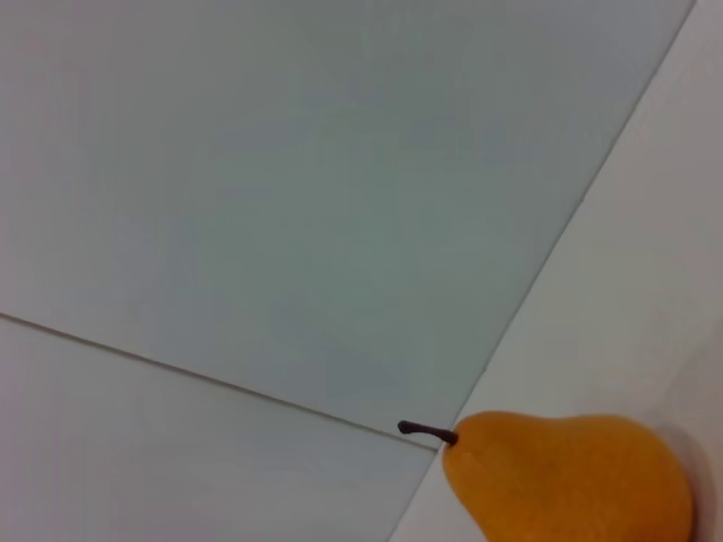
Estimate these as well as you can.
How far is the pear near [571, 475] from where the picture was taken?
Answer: 21.3 cm
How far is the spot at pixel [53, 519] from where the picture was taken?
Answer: 52.9 cm
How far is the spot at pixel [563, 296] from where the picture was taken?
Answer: 38.0 cm
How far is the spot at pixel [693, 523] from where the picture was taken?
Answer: 22.8 cm
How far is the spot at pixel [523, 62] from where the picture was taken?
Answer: 36.9 cm
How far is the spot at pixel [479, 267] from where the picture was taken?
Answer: 42.5 cm
